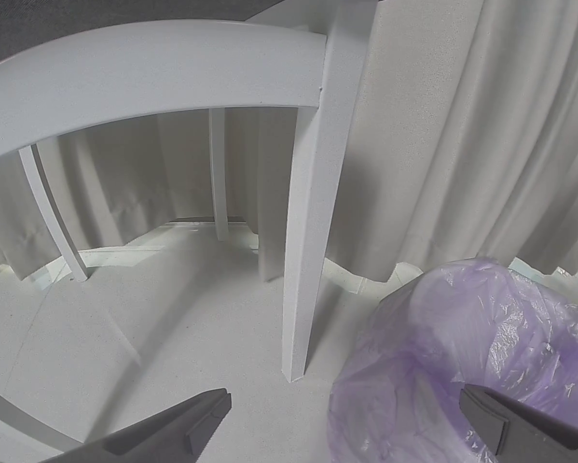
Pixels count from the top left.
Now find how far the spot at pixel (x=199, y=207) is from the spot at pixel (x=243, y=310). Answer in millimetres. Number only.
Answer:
294
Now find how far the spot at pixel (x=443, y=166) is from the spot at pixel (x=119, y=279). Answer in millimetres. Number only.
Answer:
688
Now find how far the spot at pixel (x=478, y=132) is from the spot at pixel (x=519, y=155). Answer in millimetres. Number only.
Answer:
94
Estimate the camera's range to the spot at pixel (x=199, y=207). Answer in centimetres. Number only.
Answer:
60.7
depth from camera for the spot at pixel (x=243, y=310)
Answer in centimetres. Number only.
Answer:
43.8
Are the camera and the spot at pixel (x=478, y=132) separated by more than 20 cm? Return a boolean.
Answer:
true
